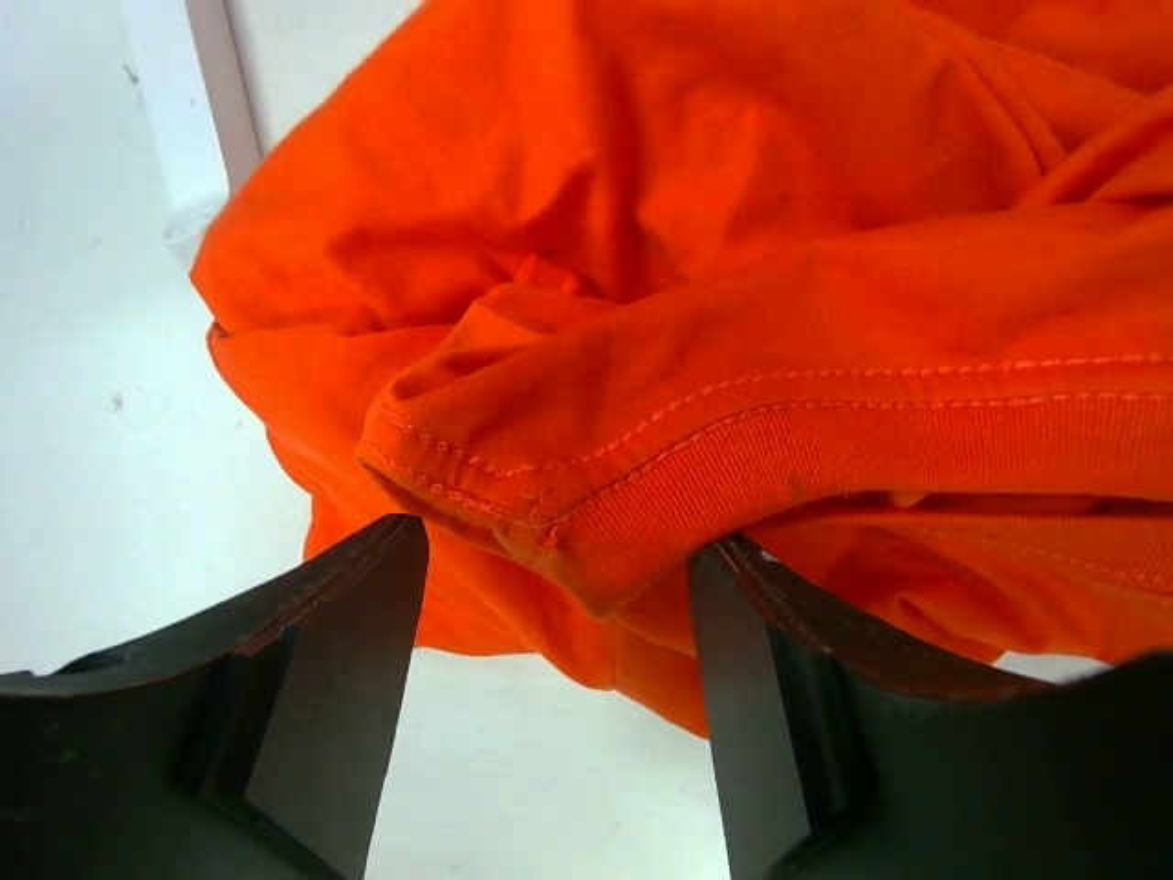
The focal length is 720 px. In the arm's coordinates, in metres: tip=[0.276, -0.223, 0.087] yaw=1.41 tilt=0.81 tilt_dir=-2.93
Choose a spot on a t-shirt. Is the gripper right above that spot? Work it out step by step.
T-shirt: at (732, 220)
Where the gripper would land: (552, 532)
Offset right in the picture: about 0.030 m
Offset up in the picture: about 0.068 m
Picture right, in the arm's axes = (cos(yaw), sin(yaw)) = (cos(1.41), sin(1.41)) = (0.160, 0.987)
Picture up, in the arm's axes = (-sin(yaw), cos(yaw)) = (-0.987, 0.160)
Move = offset right * picture right + offset up * picture up = 0.030 * (0.160, 0.987) + 0.068 * (-0.987, 0.160) = (-0.062, 0.040) m
Goal = tip + move = (0.276, -0.223) + (-0.062, 0.040) = (0.214, -0.183) m
Length of the move = sqrt((-0.062)^2 + 0.040^2) = 0.074 m
Lined up (within 0.02 m)? 0.074 >= 0.02, so no
